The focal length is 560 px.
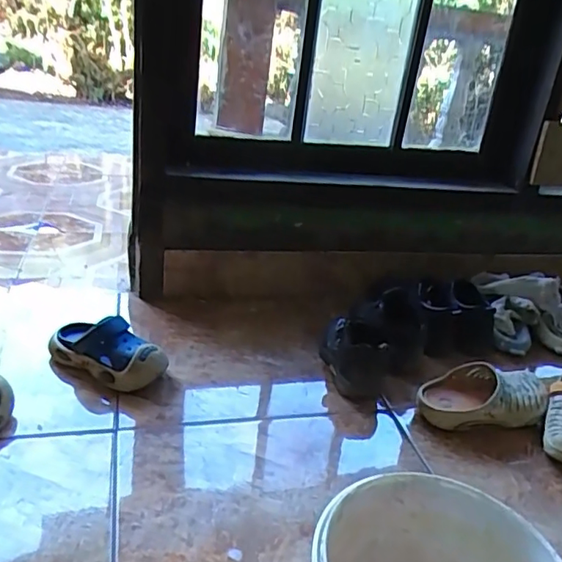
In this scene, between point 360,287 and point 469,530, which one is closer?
point 469,530

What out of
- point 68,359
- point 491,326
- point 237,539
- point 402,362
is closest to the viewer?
point 237,539

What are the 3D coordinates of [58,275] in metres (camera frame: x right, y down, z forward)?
(-0.499, -0.012, 1.245)

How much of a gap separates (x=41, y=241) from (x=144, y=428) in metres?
0.79

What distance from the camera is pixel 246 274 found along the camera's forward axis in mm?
1098

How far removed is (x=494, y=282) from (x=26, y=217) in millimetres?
1203

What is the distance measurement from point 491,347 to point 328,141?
53.2cm

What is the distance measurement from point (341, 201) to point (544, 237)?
1.578 ft

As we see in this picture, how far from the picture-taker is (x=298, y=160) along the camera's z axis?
1102mm

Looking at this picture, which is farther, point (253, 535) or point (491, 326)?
point (491, 326)

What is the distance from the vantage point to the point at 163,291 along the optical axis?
1099mm

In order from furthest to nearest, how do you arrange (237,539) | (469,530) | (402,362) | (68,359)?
(402,362) → (68,359) → (237,539) → (469,530)

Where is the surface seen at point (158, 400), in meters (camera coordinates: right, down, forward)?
(-0.183, 0.178, 0.829)

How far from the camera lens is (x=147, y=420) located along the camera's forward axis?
780 mm

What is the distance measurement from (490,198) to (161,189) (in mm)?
703

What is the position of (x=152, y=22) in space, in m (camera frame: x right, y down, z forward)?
(-0.210, -0.421, 0.904)

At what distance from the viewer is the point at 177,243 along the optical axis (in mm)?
1093

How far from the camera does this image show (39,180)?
187.5 centimetres

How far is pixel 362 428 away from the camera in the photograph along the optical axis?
819 mm

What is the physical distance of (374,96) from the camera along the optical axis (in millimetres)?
1222

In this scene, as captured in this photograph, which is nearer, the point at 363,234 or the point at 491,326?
the point at 491,326

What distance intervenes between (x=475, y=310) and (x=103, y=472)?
26.94 inches

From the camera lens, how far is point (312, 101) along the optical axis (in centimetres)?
112.7
